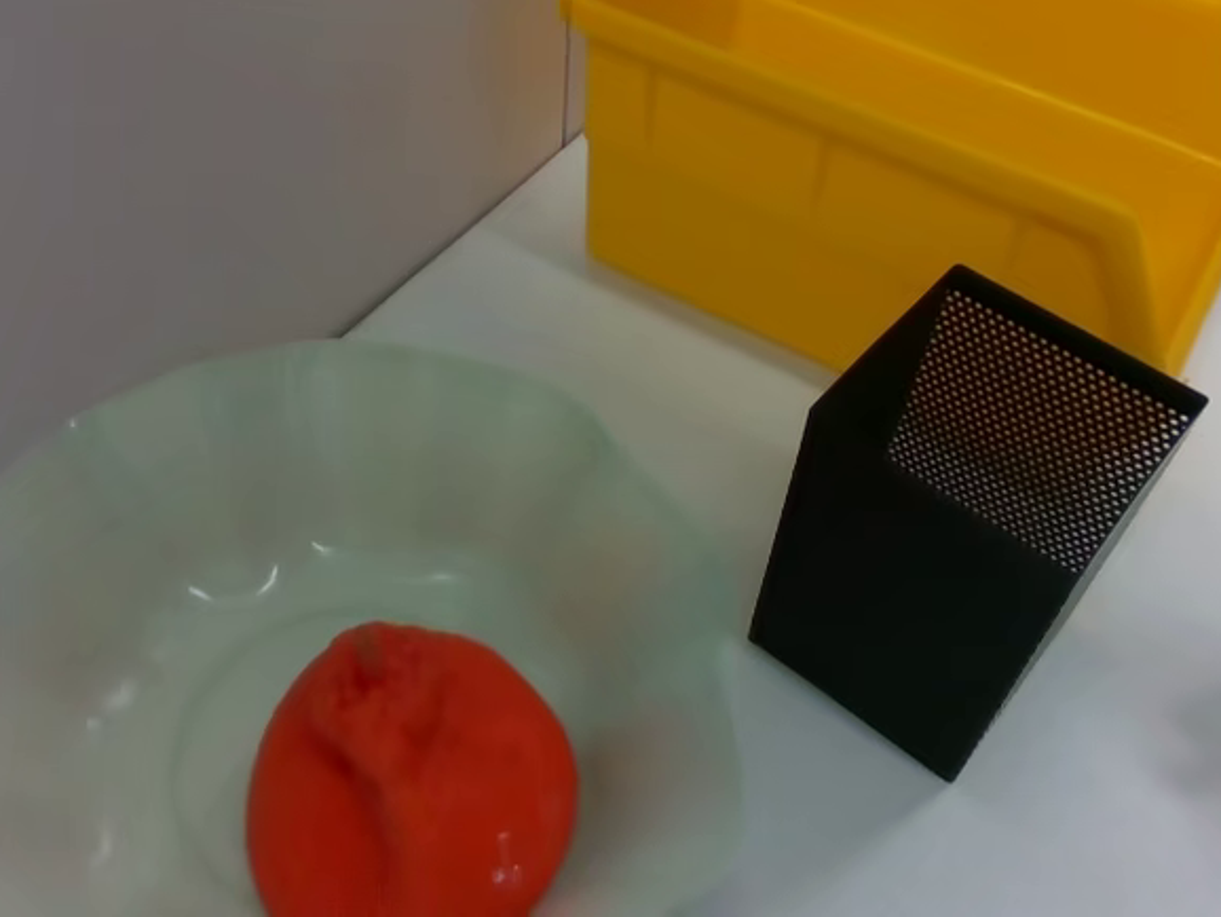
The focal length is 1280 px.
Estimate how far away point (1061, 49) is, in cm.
46.6
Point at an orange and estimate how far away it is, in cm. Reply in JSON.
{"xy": [415, 793], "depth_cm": 29.6}
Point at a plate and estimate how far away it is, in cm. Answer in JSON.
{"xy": [132, 516], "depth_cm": 37.6}
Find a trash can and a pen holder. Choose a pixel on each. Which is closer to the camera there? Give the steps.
Trash can: pixel (911, 94), depth ~ 50.4 cm
Pen holder: pixel (974, 516), depth ~ 29.5 cm
Comparison: 29.5 < 50.4
Answer: pen holder
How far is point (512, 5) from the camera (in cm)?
46.6
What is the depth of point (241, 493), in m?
0.394
